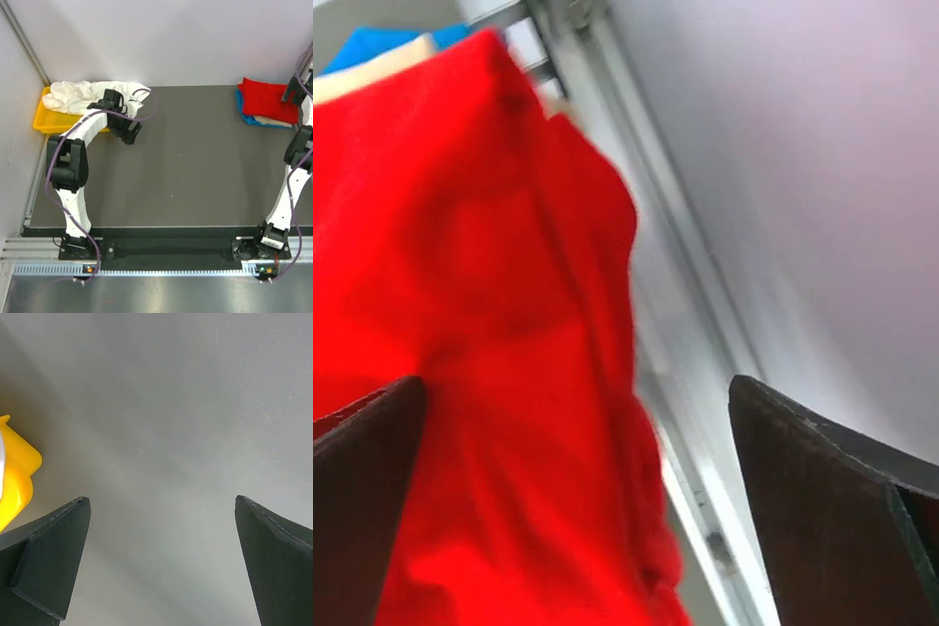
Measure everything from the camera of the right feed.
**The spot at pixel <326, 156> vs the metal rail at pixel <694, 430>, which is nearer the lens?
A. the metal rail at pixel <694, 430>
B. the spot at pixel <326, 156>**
B

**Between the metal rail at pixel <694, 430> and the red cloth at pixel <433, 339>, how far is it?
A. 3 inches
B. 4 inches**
B

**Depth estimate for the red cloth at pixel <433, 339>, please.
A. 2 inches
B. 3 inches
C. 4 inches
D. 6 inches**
D

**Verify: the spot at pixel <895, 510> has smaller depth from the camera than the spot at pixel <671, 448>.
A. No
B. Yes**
B

